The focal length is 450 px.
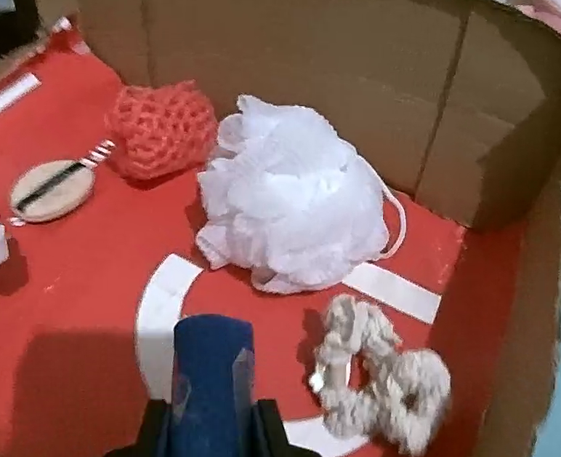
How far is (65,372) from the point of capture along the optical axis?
0.173 m

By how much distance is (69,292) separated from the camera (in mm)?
203

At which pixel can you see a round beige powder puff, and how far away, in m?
(53, 189), 0.242 m

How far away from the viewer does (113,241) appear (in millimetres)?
229

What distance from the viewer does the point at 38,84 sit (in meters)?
0.288

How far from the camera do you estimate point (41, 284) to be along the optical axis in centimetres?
20.4

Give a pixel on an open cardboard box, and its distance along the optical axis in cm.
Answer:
(318, 29), 23.6 cm

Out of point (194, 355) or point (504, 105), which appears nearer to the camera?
point (194, 355)

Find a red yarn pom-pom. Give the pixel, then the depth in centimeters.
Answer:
(162, 134), 23.2 centimeters

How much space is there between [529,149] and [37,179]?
0.940 ft

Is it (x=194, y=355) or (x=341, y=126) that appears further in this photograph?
(x=341, y=126)

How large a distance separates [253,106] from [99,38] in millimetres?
194

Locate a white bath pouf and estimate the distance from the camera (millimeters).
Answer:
(293, 193), 186 millimeters

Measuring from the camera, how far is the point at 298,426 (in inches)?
6.69

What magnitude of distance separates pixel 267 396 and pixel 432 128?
16.9cm

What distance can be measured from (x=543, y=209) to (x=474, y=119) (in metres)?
0.059

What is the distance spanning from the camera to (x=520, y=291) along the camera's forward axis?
18.6 cm

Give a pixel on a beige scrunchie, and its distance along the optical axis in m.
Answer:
[384,378], 0.166 m

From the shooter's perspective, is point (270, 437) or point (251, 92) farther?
point (251, 92)

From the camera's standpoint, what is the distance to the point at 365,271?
23.3 cm

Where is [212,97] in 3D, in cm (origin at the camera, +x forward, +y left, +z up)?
(30.3, 4.5, 9.3)

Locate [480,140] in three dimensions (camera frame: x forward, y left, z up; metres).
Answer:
(0.226, -0.111, 0.051)
